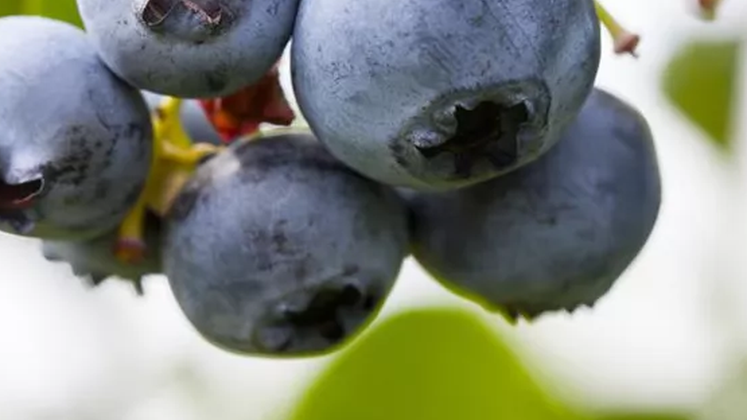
Input: From the camera, how far is the blueberry calyx crown seen at (482, 136)?
A) 7.2cm
B) 12.0cm
C) 20.1cm
D) 4.3cm
Output: B
